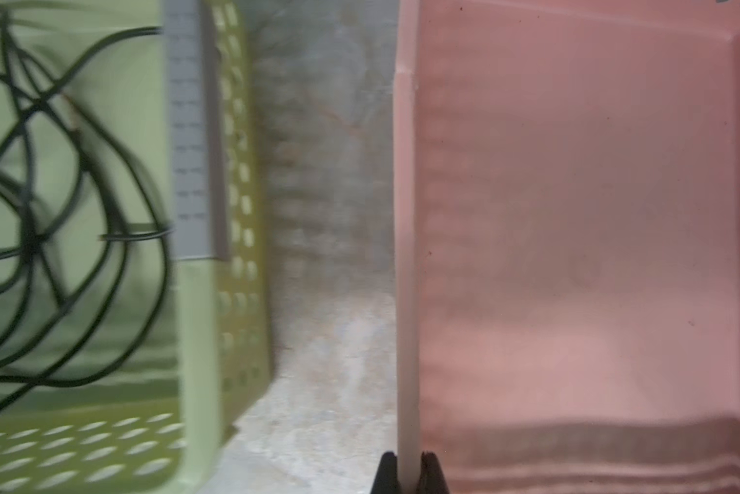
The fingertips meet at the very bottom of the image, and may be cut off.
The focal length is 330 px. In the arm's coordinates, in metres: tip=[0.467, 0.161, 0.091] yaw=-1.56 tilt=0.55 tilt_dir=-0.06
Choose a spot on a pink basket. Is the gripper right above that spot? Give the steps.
Pink basket: at (587, 249)
Spot straight below the gripper: (399, 398)
Error right in the image ≈ 0.102 m
Error up in the image ≈ 0.076 m
Image right, in the arm's axes = (cos(yaw), sin(yaw)) = (cos(-1.56), sin(-1.56)) = (0.011, -1.000)
Image up, in the arm's axes = (-sin(yaw), cos(yaw)) = (1.000, 0.011)
Move = error right * image right + error up * image up = 0.102 * (0.011, -1.000) + 0.076 * (1.000, 0.011) = (0.077, -0.101) m
Target = tip + move = (0.467, 0.161) + (0.077, -0.101) = (0.544, 0.060) m
Length of the move = sqrt(0.077^2 + (-0.101)^2) = 0.127 m
Lined up (within 0.02 m)? 0.127 >= 0.02, so no
